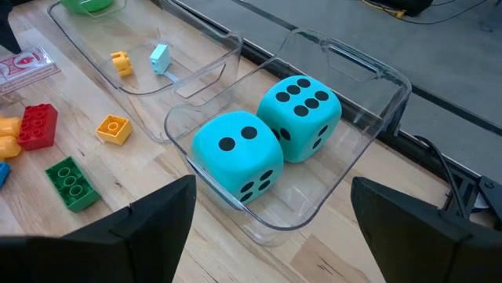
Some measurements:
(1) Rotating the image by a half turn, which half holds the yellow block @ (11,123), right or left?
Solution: right
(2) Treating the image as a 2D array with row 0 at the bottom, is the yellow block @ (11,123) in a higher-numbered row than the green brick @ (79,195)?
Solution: yes
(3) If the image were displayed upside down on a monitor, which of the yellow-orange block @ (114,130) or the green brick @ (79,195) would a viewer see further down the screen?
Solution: the yellow-orange block
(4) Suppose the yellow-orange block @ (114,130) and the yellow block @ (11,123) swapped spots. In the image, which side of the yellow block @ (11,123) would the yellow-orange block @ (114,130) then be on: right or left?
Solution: left
